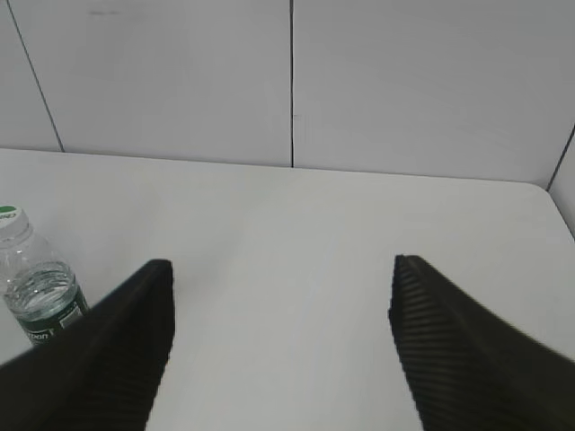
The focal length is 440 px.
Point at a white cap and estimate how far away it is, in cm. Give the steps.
Position in the image: (14, 222)
Edge pixels: (14, 206), (14, 237)
Size in the image = 237 - 206 = 31 px
Actual size: about 2.6 cm
Depth = focal length * actual size / size in the image = 440 * 2.6 / 31 = 36.9 cm
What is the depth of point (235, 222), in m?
0.616
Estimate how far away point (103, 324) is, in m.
0.085
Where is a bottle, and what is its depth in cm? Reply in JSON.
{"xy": [42, 295], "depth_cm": 39.0}
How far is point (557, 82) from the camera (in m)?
0.581
